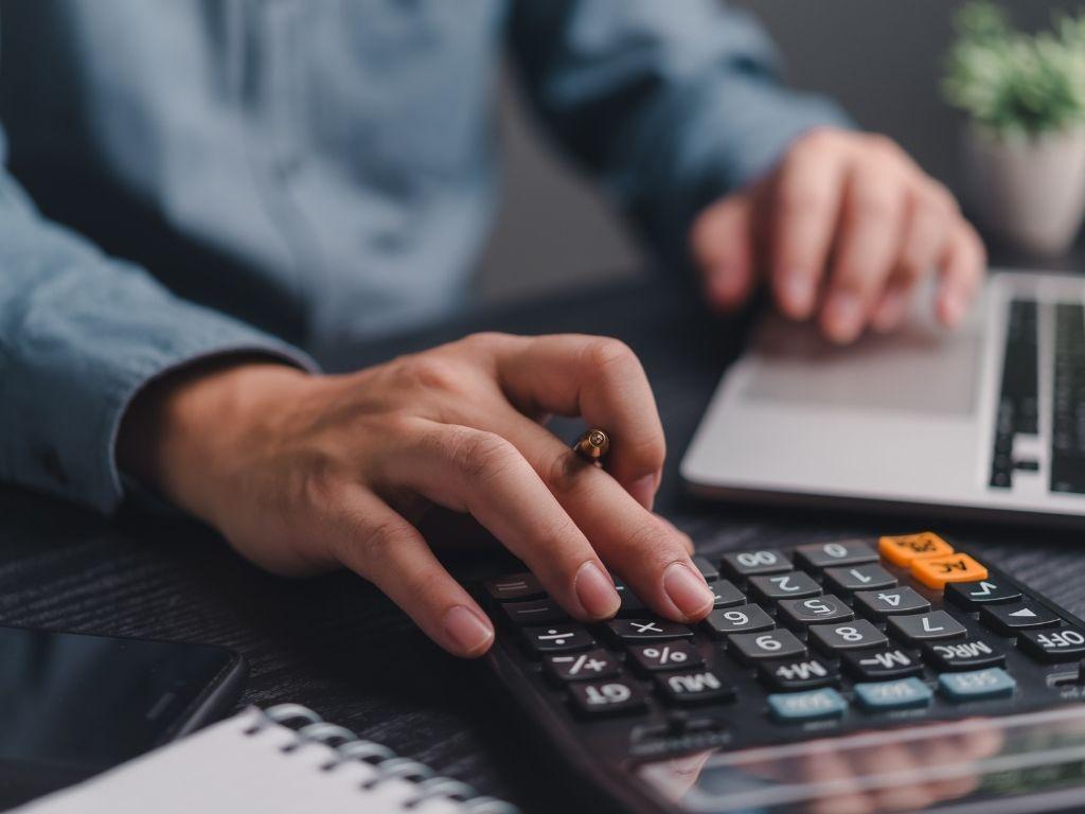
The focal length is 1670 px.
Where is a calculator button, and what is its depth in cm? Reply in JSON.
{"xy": [645, 630], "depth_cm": 35.8}
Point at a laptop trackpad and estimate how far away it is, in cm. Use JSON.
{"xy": [868, 368], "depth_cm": 54.9}
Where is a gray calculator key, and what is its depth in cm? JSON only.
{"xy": [834, 553], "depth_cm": 39.1}
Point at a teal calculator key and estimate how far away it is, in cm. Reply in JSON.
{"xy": [893, 693], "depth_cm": 33.3}
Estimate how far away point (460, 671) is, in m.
0.371
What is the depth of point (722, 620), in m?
0.362
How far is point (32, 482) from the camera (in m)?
0.470
